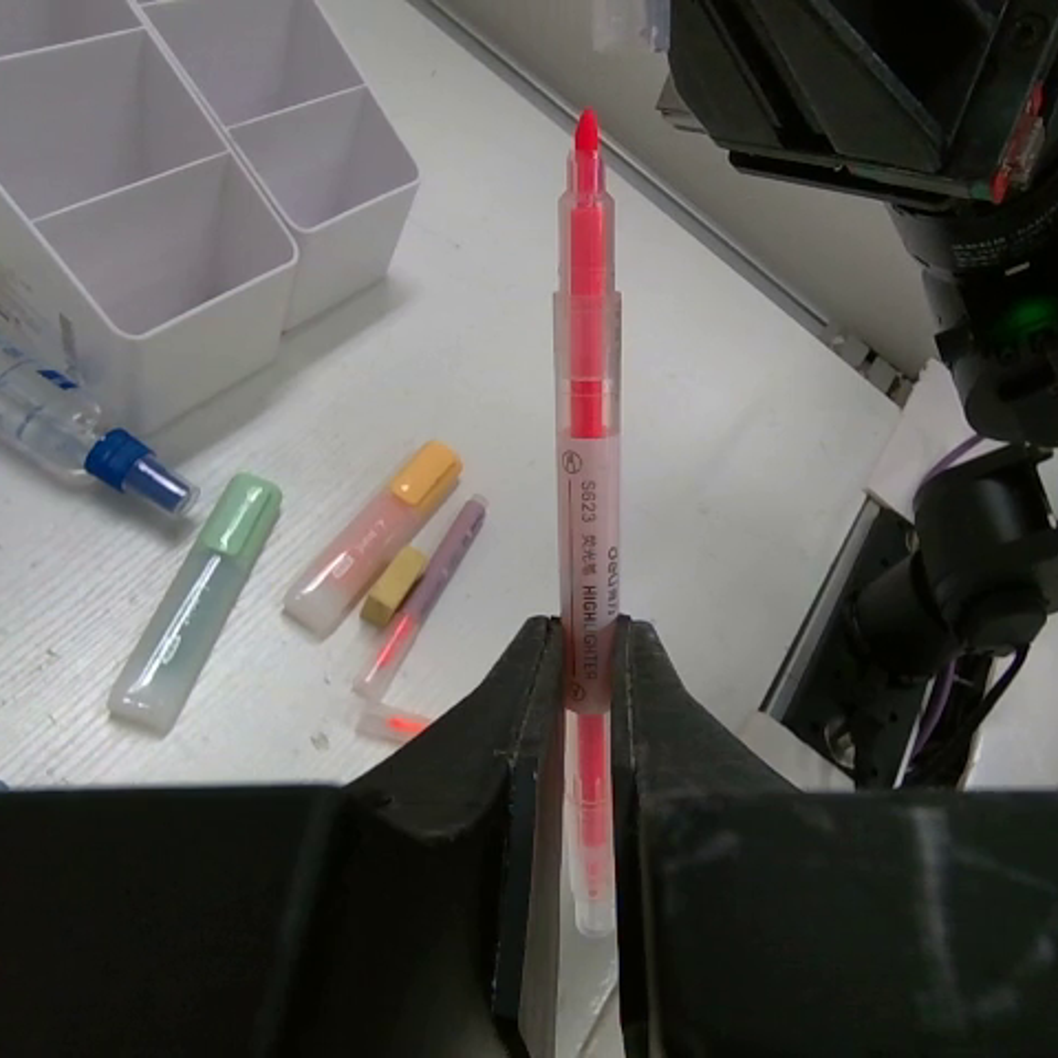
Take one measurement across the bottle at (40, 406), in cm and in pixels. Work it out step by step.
Actual size ≈ 3.5 cm
Opposite edges: (12, 444), (64, 376)
Apparent size = √((64 - 12)² + (444 - 376)²) = 86 px
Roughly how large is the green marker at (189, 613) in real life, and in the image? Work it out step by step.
Actual size ≈ 11.3 cm
Opposite edges: (136, 721), (257, 479)
Apparent size = √((257 - 136)² + (721 - 479)²) = 271 px
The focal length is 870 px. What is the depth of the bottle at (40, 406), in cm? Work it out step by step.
Depth = focal length × actual size / apparent size = 870 × 3.5 / 86 = 35.4 cm
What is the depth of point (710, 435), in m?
0.552
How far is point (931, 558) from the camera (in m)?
0.432
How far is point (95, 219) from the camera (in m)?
0.336
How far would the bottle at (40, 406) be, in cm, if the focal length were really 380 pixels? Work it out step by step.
Depth = focal length × actual size / apparent size = 380 × 3.5 / 86 = 15.5 cm
